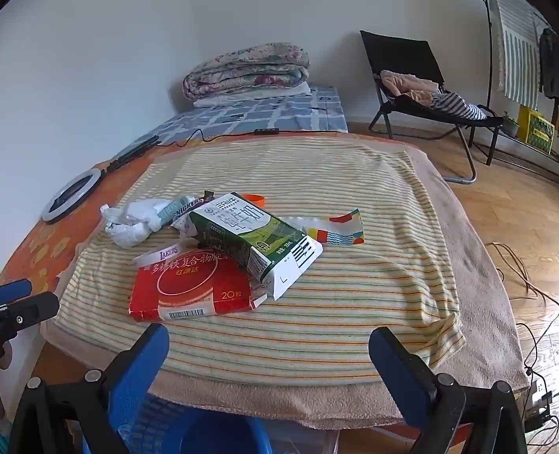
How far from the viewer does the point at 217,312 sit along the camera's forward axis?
0.720ft

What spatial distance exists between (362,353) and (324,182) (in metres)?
0.273

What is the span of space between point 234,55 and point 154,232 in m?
1.230

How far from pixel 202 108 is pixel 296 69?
59.3 cm

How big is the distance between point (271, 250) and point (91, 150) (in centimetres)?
102.5

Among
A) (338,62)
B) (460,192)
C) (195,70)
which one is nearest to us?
(460,192)

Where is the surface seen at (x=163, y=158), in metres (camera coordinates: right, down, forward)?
(-0.299, -0.187, 0.573)

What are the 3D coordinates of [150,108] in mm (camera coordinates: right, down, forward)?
(-705, -687, 1114)

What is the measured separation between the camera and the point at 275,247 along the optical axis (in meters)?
0.231

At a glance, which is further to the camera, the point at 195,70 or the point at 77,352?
the point at 195,70

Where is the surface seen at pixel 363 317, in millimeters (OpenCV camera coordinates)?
(82, 85, 212)

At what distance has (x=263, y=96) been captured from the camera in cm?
125.7

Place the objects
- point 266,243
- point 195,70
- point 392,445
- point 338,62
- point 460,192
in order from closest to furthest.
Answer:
point 266,243
point 392,445
point 460,192
point 195,70
point 338,62

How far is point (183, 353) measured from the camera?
0.196 metres

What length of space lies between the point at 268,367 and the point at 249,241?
0.377 ft

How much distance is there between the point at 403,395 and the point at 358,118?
1960mm

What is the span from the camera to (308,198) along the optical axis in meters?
0.356

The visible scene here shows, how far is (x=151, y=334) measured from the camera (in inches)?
3.26

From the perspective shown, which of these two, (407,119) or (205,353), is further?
(407,119)

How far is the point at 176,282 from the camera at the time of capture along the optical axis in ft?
0.772

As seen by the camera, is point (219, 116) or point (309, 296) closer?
point (309, 296)

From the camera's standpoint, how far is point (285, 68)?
44.76 inches

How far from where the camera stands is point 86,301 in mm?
247
